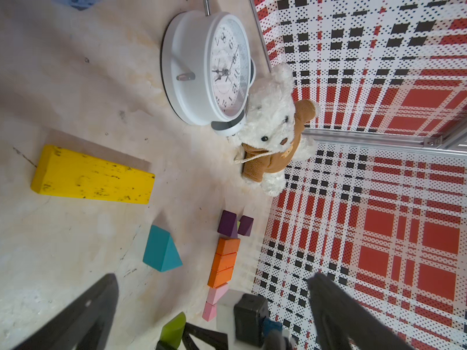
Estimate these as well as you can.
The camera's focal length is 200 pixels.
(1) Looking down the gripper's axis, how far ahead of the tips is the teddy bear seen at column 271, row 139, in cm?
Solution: about 25.6 cm
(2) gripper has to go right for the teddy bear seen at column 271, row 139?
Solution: yes
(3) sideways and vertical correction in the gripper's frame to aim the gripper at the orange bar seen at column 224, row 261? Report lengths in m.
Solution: right by 0.024 m, down by 0.239 m
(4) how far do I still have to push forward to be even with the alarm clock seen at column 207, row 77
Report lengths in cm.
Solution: about 14.1 cm
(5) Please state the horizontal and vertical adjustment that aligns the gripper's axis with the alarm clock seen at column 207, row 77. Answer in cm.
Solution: left by 0.5 cm, up by 8.0 cm
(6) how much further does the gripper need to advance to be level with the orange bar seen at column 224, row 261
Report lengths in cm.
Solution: about 21.6 cm
